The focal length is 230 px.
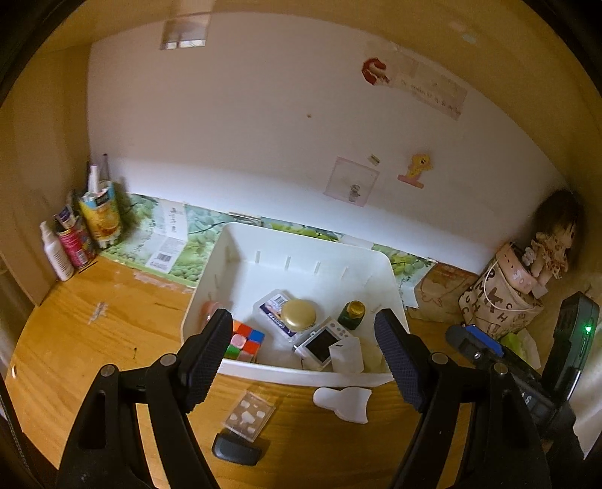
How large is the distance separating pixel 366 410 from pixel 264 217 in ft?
1.222

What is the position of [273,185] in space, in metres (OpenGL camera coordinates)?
(-0.046, 0.109, -0.369)

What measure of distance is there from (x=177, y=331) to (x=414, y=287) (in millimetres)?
508

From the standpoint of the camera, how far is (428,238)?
1.346ft

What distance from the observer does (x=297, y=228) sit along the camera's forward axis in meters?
0.421

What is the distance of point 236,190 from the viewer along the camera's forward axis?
378mm

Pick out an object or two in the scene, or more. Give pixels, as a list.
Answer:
- juice carton [101,214]
- doll [553,240]
- lettered bag [500,301]

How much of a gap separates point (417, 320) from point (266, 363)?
33.4 centimetres

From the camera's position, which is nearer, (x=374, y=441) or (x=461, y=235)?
(x=374, y=441)

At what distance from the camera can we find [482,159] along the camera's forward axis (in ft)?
0.941

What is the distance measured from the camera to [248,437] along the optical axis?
0.741 ft

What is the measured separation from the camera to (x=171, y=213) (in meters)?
0.417

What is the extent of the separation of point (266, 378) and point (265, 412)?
0.180ft

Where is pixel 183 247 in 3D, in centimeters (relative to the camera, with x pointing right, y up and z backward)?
(-25.2, 0.9, -44.7)

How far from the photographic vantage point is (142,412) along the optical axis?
0.668ft

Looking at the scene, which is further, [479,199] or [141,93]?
[479,199]

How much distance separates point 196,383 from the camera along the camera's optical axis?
0.069m
